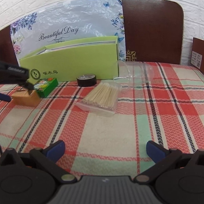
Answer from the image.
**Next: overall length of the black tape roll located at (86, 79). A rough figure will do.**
approximately 2 inches

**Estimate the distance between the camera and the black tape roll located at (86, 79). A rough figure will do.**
approximately 11 inches

